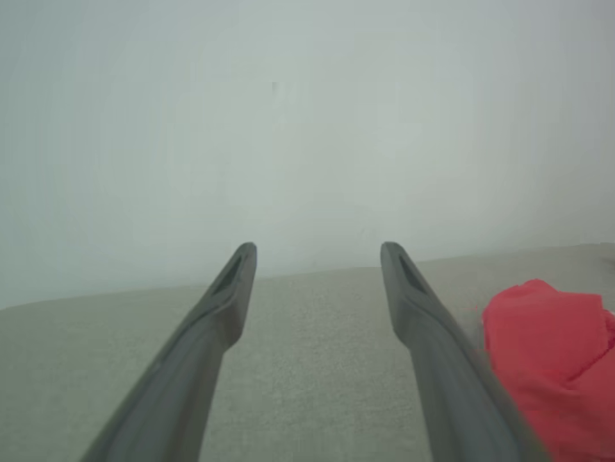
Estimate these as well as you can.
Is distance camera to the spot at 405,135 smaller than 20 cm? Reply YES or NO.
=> NO
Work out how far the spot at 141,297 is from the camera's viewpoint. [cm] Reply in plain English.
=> About 37.8 cm from the camera.
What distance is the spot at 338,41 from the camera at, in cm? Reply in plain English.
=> Maybe 48.2 cm.
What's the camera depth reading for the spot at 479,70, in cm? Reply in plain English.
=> Approximately 53.2 cm.
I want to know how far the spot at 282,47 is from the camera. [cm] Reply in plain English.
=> Around 47.3 cm.
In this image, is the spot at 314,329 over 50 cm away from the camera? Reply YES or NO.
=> NO
